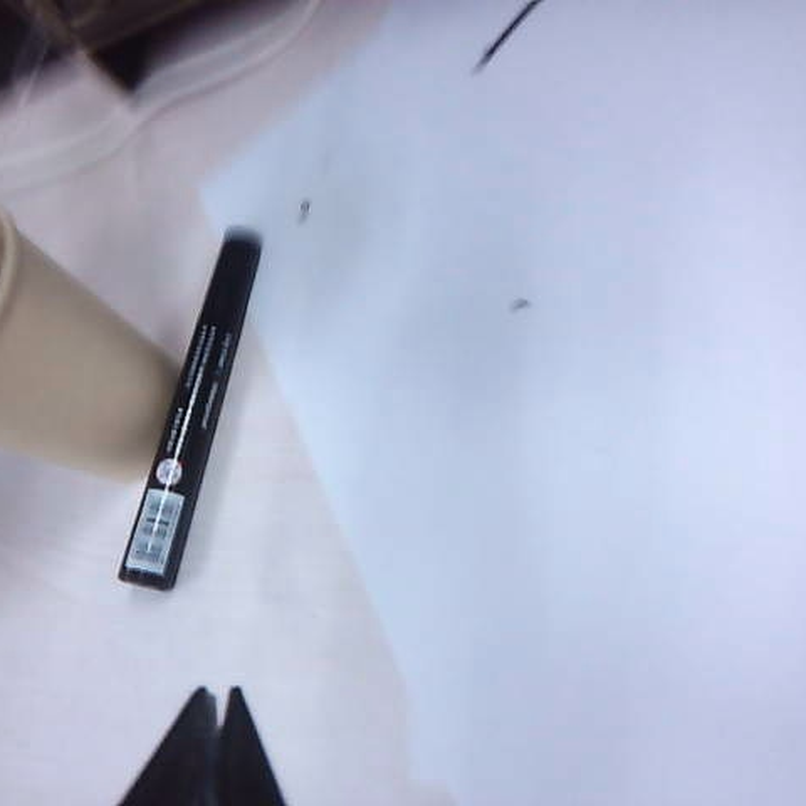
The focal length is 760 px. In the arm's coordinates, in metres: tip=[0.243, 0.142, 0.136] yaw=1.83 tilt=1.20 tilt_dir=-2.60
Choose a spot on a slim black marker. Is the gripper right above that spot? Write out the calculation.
Slim black marker: at (160, 533)
Where the gripper would land: (535, 787)
Offset right in the image: about -0.107 m
Offset up in the image: about 0.075 m
Image right, in the arm's axes = (cos(yaw), sin(yaw)) = (cos(1.83), sin(1.83)) = (-0.256, 0.967)
Image up, in the arm's axes = (-sin(yaw), cos(yaw)) = (-0.967, -0.256)
Move = offset right * image right + offset up * image up = -0.107 * (-0.256, 0.967) + 0.075 * (-0.967, -0.256) = (-0.045, -0.123) m
New position = tip + move = (0.243, 0.142) + (-0.045, -0.123) = (0.198, 0.019) m
Distance to move = sqrt((-0.045)^2 + (-0.123)^2) = 0.131 m
Lined up (within 0.02 m)? 0.131 >= 0.02, so no
